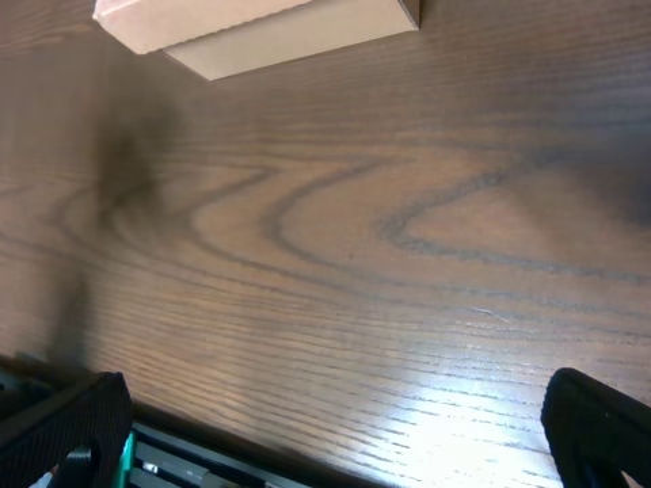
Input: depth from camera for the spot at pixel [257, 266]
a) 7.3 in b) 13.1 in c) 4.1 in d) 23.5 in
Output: b
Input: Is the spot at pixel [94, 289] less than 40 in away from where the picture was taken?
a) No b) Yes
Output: b
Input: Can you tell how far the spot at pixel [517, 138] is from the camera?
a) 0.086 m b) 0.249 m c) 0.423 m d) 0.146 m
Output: b
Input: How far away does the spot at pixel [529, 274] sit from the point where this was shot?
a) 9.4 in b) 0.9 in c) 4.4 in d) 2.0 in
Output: a
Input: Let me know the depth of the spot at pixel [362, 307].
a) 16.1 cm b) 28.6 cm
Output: b
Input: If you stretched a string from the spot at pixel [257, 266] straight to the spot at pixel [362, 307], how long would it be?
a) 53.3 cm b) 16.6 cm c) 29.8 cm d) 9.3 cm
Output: d
